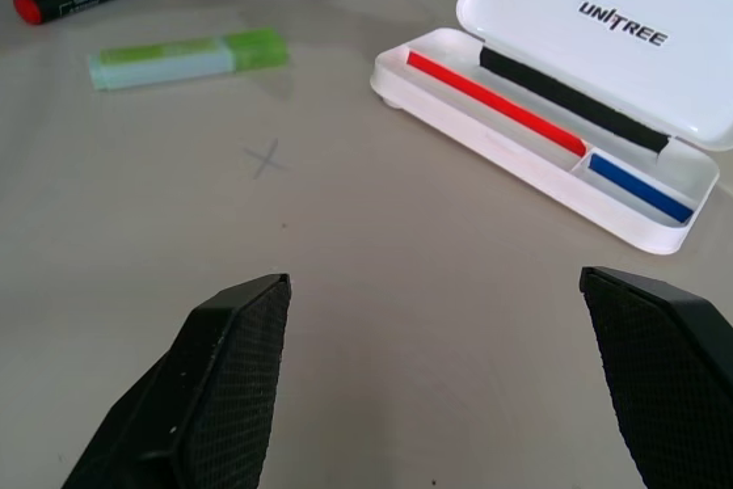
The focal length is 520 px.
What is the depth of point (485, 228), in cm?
25.3
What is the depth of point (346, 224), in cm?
23.8
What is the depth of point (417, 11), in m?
0.40
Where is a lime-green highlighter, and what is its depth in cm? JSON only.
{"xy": [119, 68], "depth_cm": 28.3}
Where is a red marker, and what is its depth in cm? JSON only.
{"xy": [41, 5], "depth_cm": 31.0}
